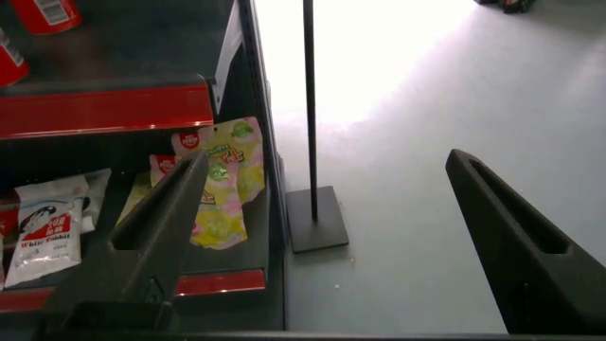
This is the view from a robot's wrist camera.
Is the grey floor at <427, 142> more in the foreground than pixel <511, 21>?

yep

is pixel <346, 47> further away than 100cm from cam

yep

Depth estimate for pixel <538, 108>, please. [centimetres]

179.9cm

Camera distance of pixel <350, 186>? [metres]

1.408m

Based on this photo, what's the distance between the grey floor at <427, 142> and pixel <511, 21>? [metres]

1.581m

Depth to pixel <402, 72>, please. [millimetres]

1960mm

